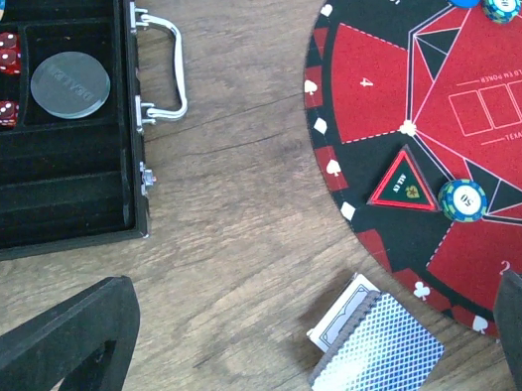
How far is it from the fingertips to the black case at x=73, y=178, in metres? 0.279 m.
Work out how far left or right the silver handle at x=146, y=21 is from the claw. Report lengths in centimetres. It comes to 15.4 cm to the left.
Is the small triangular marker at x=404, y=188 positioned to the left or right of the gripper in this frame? Right for the small triangular marker at x=404, y=188.
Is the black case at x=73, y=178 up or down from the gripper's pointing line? In the end effector's frame, pointing straight at the black case at x=73, y=178 requires the gripper to move down.
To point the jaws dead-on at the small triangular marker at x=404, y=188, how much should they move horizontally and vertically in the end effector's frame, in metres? Shift 0.083 m to the right and 0.108 m down.
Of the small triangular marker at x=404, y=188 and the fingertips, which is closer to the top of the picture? The small triangular marker at x=404, y=188 is closer to the top edge than the fingertips.
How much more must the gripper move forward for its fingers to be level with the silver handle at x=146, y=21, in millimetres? It's 299 mm.
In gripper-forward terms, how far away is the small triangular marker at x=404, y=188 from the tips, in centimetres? About 24.6 cm.
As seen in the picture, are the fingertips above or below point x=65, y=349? In the picture, the fingertips are above point x=65, y=349.
